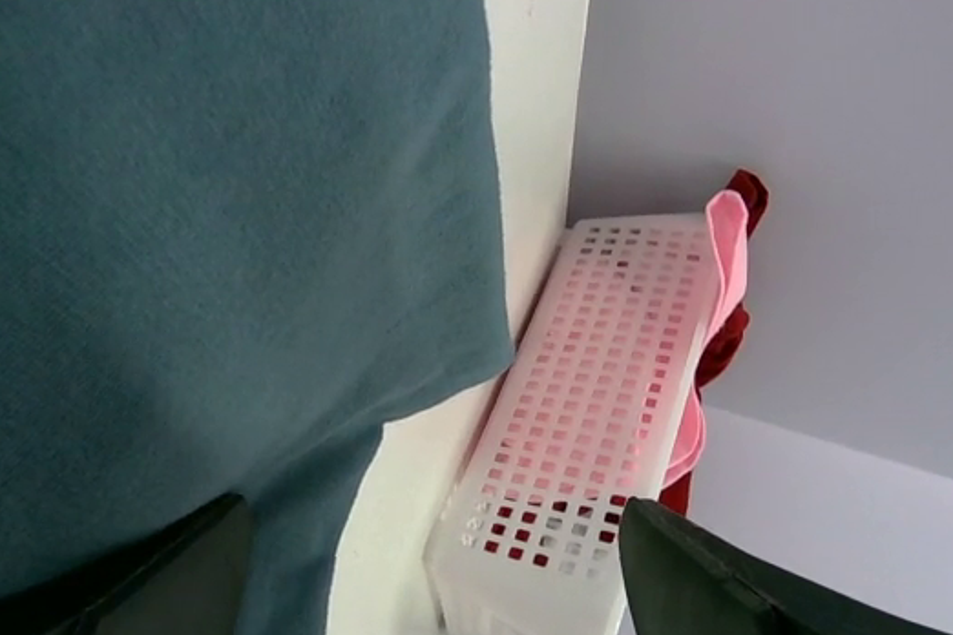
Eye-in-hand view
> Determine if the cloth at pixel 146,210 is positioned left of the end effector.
Yes.
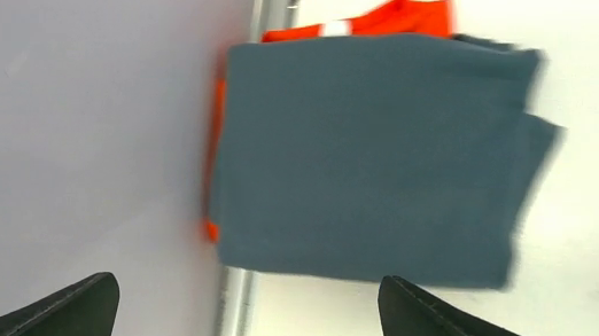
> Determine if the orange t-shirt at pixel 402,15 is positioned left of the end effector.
No.
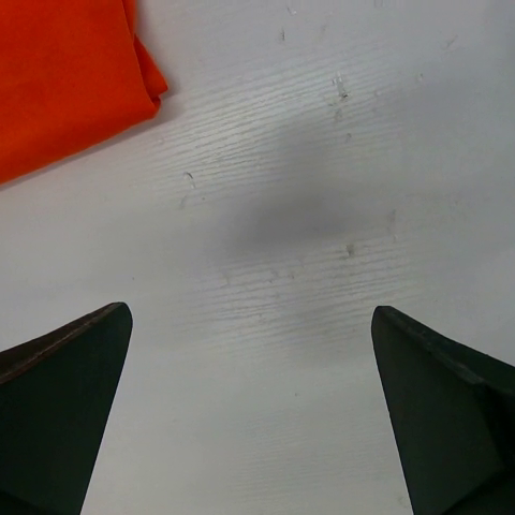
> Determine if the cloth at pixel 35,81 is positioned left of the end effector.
Yes.
